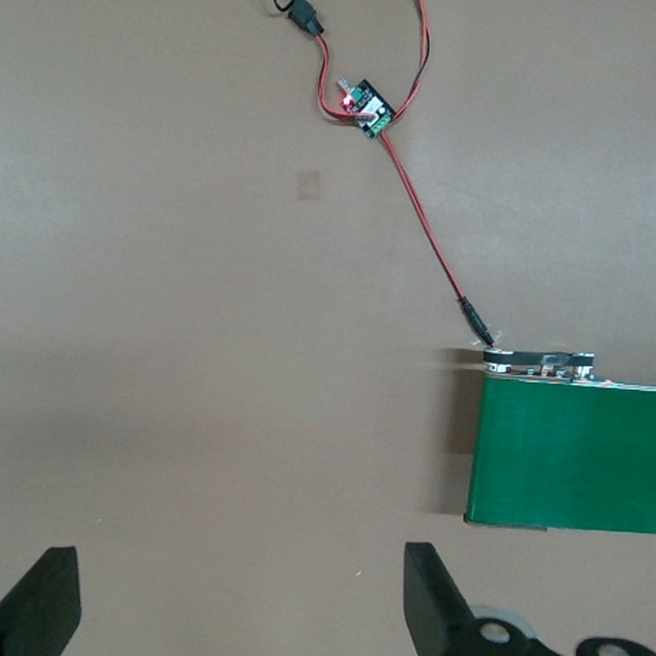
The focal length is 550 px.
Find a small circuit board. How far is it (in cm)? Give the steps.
Position in the image: (362, 99)
Endpoints: (343, 80), (384, 127)
Size in the image = √((384 − 343)² + (127 − 80)²) = 62 px
Physical size ≈ 6.4 cm
Depth = focal length × physical size ÷ size in the image = 550 × 6.4 ÷ 62 = 56.8 cm
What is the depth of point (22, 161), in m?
0.571
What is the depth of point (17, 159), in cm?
57.0
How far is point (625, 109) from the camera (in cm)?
56.0
